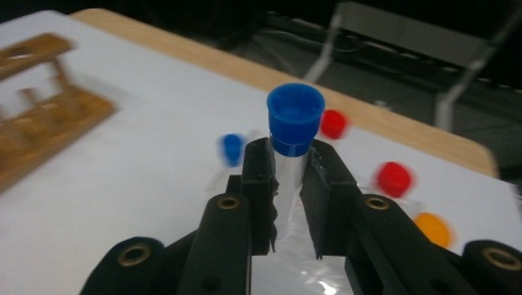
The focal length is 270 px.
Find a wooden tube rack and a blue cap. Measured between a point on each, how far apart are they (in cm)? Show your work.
Wooden tube rack: pixel (60, 117), depth ≈ 30.5 cm
Blue cap: pixel (296, 101), depth ≈ 6.9 cm
Difference across the image ≈ 23.9 cm
Depth difference = 30.5 - 6.9 = 23.6 cm
Distance = √(difference across the image² + depth difference²) = √(23.9² + 23.6²) = 33.6 cm
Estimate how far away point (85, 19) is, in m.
0.534
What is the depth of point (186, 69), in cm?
42.6
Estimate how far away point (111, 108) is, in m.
0.330
